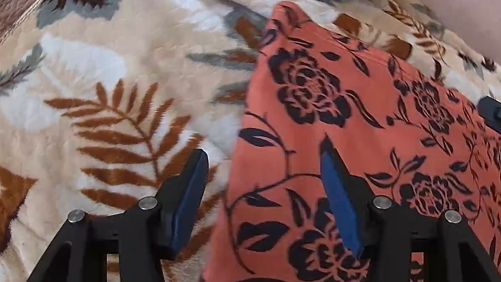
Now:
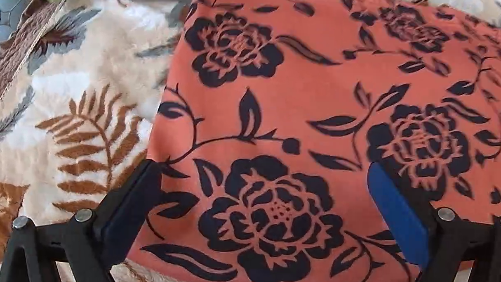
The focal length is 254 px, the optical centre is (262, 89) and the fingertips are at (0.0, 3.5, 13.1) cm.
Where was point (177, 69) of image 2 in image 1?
[263, 96]
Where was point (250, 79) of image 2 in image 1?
[327, 125]
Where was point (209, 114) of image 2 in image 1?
[295, 150]
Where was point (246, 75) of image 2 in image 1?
[323, 121]
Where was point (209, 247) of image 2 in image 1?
[298, 277]
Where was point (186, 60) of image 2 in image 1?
[271, 89]
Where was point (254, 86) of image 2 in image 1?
[330, 133]
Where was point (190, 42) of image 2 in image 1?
[272, 71]
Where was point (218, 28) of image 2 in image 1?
[295, 63]
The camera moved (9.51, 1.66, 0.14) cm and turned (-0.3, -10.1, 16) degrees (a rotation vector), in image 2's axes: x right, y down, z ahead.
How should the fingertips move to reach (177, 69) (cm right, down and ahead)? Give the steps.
Same point in image 1: (263, 96)
Lens distortion: small
Corrected for the turn = (263, 96) rotated by (0.3, 10.1, -16) degrees = (309, 88)
Disparity in x = 309 - 177 = 132 px
Pixels from centre = 309 - 262 = 47 px
Depth = (focal length * move right - pixels from centre * move ahead) / disparity = (254 * 9.51 - 47 * 0.14) / 132 = (2415.54 - 6.58) / 132 = 2408.96 / 132 = 18.2 cm
Right of the camera ~ -6.3 cm
Down from the camera ~ -1.5 cm
From the fingertips = (right, down, depth) - fingertips = (-6.3, -1.5, 18.2) - (0.0, 3.5, 13.1) = (-6.3, -5.0, 5.1) cm
Between the fingers? no
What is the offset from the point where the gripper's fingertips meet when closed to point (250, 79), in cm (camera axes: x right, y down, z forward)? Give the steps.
Same point in image 1: (327, 125)
Lens distortion: small
Corrected for the turn = (327, 125) rotated by (0.3, 10.1, -16) degrees = (385, 99)
Disparity in x = 385 - 250 = 135 px
Pixels from centre = 385 - 262 = 123 px
Depth = (focal length * move right - pixels from centre * move ahead) / disparity = (254 * 9.51 - 123 * 0.14) / 135 = (2415.54 - 17.22) / 135 = 2398.32 / 135 = 17.8 cm
Right of the camera = (x - centre x) * depth / focal length = (250 - 262) * 17.8 / 254 = -0.8 cm
Down from the camera = (y - centre y) * depth / focal length = (79 - 89) * 17.8 / 254 = -0.7 cm
From the fingertips = (right, down, depth) - fingertips = (-0.8, -0.7, 17.8) - (0.0, 3.5, 13.1) = (-0.8, -4.2, 4.7) cm
Between the fingers? no
